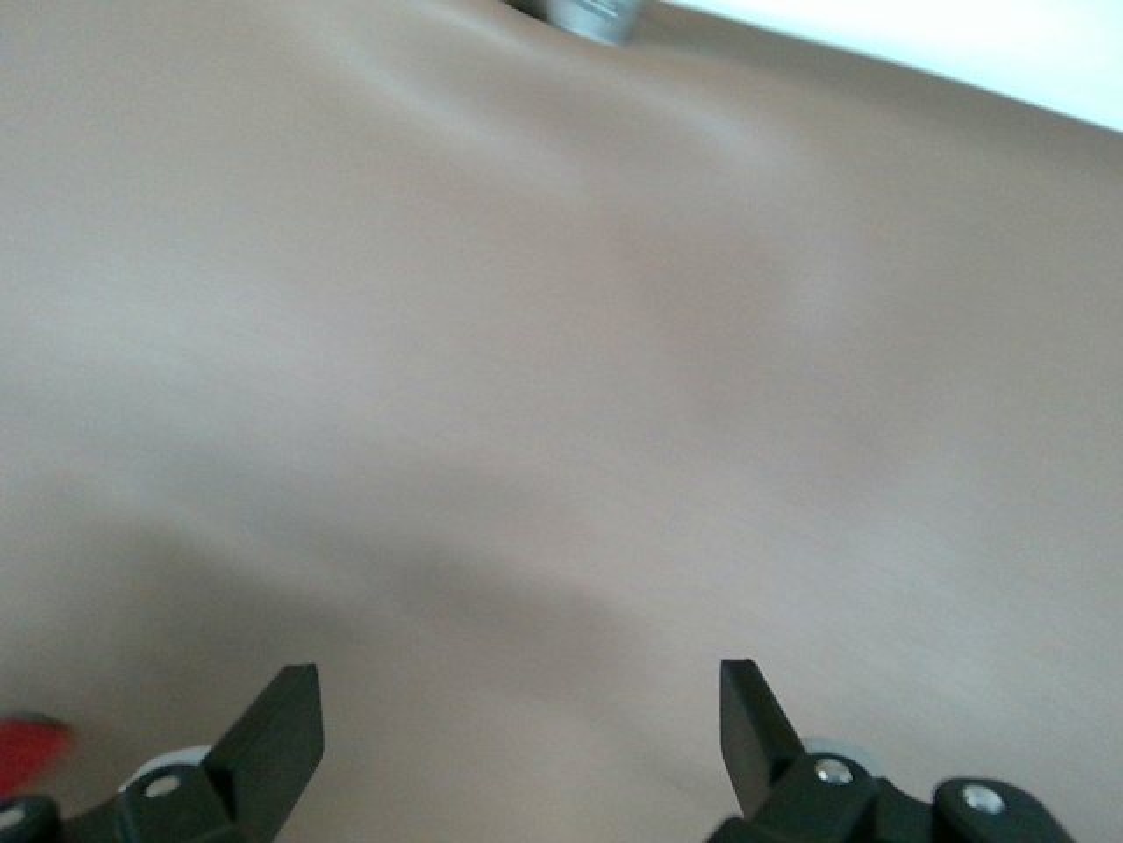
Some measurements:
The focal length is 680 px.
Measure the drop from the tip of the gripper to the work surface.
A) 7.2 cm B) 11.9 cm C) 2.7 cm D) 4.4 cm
B
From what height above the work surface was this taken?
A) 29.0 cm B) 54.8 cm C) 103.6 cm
A
